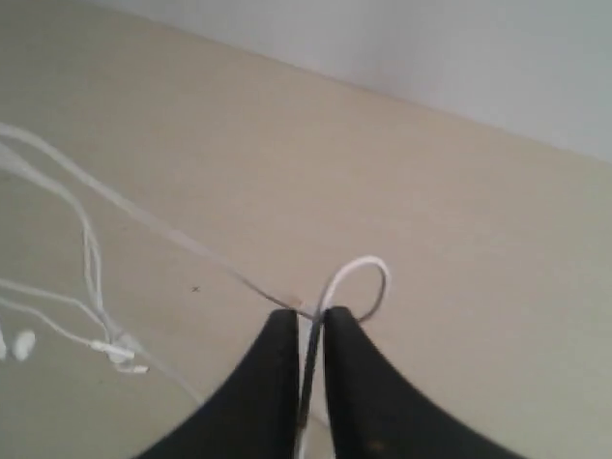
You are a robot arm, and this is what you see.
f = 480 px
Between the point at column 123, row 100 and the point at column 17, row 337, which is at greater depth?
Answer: The point at column 123, row 100.
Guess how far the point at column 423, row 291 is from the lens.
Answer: 56.8 centimetres.
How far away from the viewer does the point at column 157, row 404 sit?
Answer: 51.0 centimetres.
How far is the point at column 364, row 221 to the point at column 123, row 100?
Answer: 39.7 centimetres.
